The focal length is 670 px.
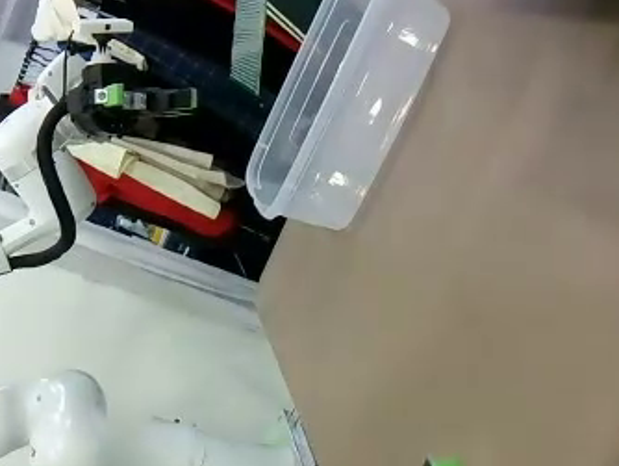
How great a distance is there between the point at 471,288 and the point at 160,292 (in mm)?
1625

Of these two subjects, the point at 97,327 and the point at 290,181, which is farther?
the point at 97,327

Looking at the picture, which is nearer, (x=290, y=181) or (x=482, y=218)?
(x=482, y=218)

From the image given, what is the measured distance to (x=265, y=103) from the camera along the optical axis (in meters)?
1.898

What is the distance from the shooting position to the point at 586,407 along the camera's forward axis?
368 millimetres

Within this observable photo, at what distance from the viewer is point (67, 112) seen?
2.547 ft

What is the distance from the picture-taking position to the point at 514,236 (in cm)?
50.0

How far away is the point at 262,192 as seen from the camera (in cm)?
85.2

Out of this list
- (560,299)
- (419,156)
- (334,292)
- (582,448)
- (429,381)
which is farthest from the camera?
(334,292)

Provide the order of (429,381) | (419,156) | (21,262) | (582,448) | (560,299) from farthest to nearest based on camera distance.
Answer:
(21,262) > (419,156) > (429,381) > (560,299) > (582,448)

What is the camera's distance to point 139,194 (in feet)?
6.837

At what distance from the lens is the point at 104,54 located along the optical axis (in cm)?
80.7

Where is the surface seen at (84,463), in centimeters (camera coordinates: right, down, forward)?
(-29.6, 30.4, 81.4)

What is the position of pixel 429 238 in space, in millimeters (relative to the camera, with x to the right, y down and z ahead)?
(112, 4, 620)

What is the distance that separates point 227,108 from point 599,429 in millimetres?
1678

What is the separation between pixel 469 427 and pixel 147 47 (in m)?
1.594

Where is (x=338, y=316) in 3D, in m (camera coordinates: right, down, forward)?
(0.032, 0.091, 0.730)

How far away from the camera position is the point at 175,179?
2016mm

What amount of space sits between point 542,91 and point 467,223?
130mm

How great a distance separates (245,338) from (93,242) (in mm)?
602

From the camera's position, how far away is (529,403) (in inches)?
16.32

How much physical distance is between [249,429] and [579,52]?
6.156 ft

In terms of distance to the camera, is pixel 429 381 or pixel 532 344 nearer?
pixel 532 344
